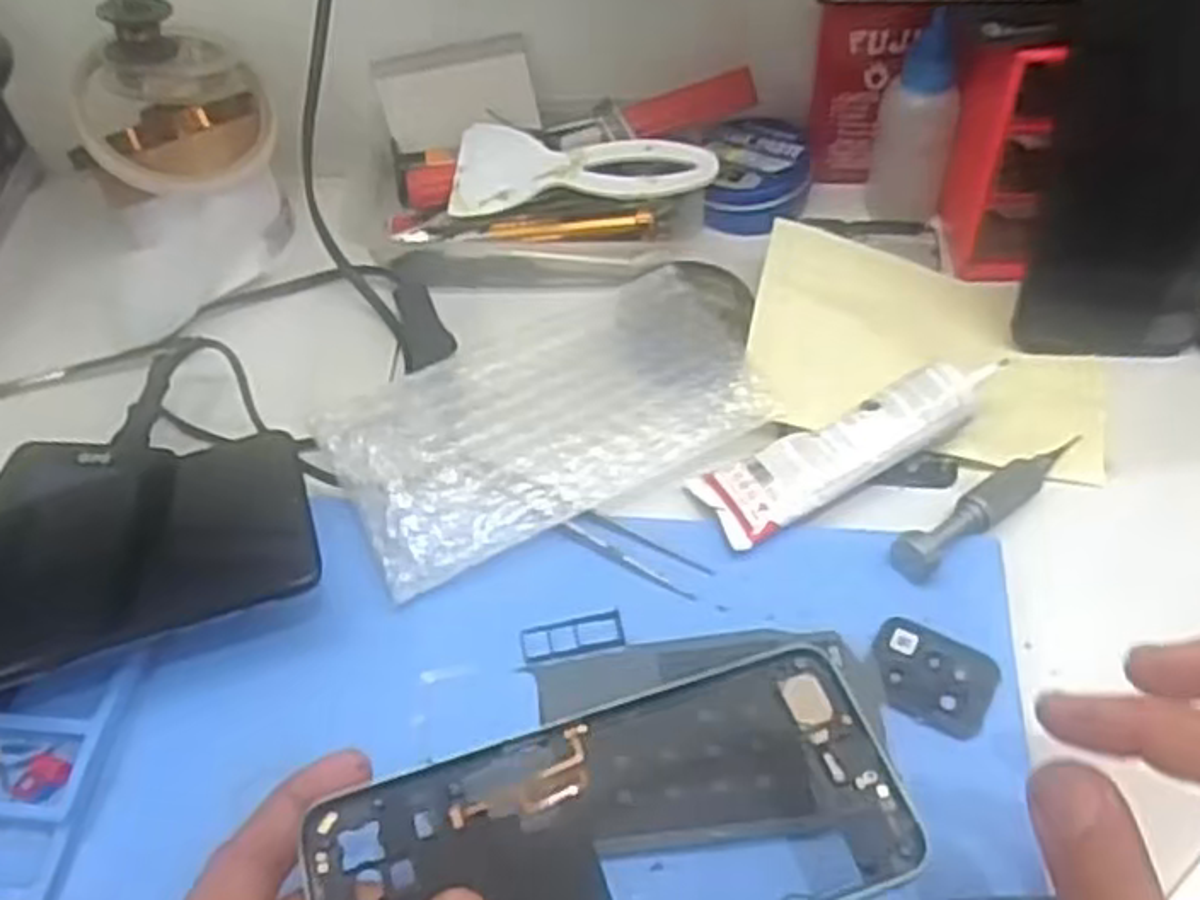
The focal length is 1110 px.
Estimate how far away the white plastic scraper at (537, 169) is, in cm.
53.2
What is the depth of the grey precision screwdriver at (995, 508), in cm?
42.9
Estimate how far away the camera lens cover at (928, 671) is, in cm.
38.4
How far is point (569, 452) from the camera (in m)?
0.45
